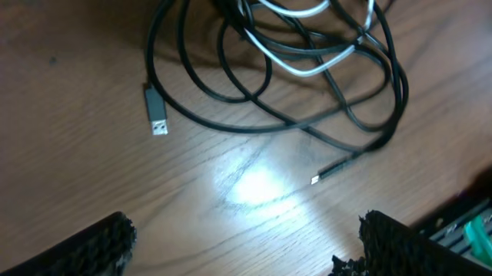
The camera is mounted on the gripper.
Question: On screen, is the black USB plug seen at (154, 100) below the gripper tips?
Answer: no

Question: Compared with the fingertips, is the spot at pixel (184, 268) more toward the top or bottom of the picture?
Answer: bottom

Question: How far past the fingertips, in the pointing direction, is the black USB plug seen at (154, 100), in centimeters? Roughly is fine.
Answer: approximately 13 cm

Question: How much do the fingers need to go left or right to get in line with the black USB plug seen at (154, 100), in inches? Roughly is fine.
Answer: 3 in to the left

